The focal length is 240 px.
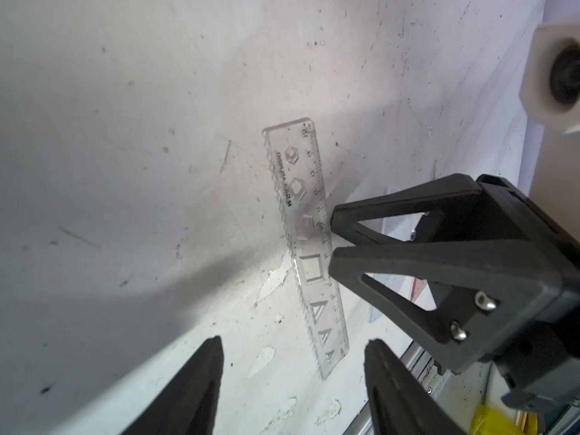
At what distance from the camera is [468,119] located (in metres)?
0.27

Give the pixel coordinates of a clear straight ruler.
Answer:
[299, 188]

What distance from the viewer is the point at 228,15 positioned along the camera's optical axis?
0.306ft

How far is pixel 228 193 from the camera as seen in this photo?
0.348ft

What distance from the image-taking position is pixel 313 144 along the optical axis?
131mm

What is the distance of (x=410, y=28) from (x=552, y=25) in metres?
0.11

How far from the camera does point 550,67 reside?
0.08 metres

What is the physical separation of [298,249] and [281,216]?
23 mm

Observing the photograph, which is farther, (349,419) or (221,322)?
(349,419)

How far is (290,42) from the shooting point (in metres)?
0.11

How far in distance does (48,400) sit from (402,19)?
0.25 m

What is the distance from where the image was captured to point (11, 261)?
0.07 meters

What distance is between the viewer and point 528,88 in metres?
0.09

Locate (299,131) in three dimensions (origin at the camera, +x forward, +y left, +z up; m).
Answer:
(0.124, -0.005, 0.041)

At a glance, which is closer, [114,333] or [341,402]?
[114,333]

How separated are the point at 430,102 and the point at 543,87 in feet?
0.43

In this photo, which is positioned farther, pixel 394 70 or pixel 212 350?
pixel 394 70

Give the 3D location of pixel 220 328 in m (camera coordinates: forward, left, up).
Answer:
(0.116, 0.032, -0.049)
